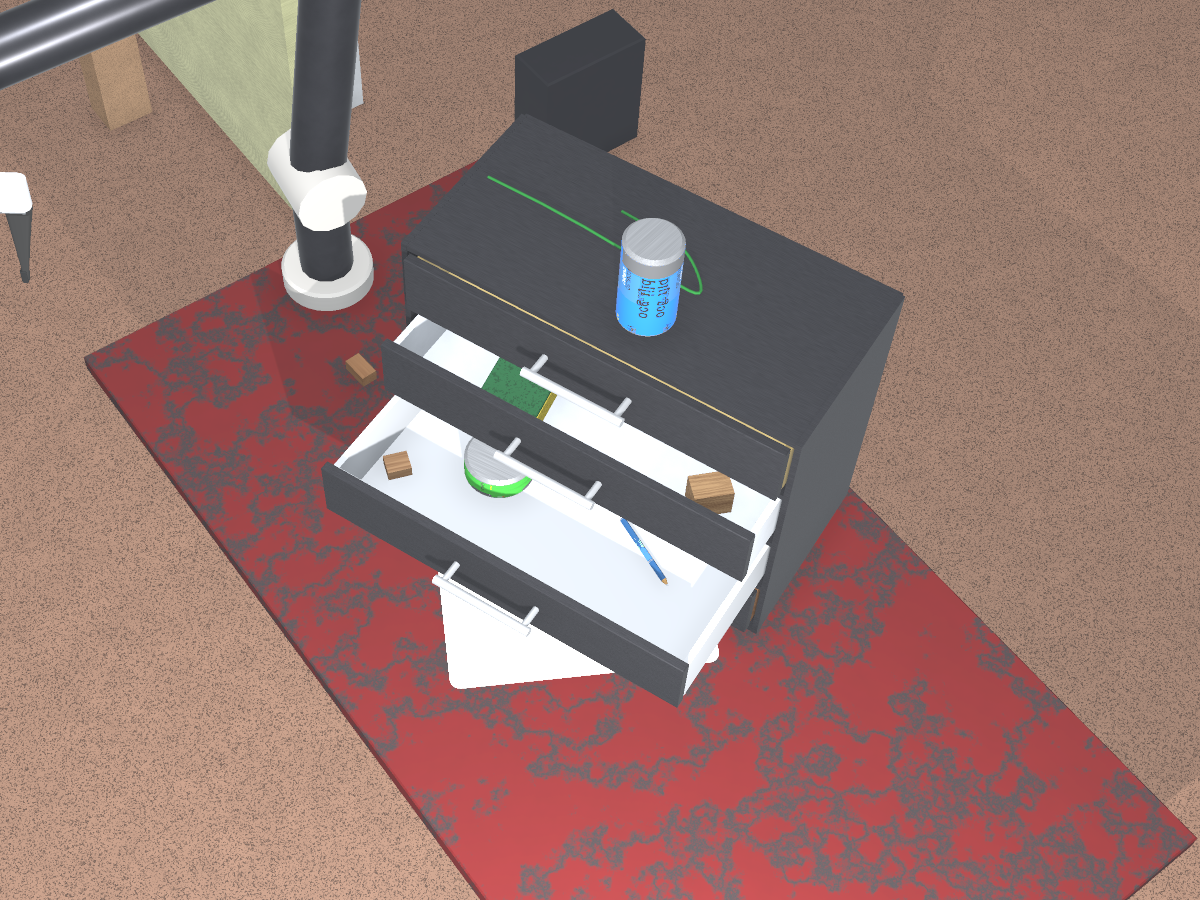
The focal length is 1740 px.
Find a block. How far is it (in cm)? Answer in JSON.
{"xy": [711, 491], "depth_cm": 194.0}
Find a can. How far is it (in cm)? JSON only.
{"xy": [650, 276], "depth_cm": 178.5}
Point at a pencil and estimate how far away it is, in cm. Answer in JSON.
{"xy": [643, 550], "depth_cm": 204.1}
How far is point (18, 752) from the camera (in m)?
2.987
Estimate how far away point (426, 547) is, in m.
1.991
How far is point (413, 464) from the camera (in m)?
2.104
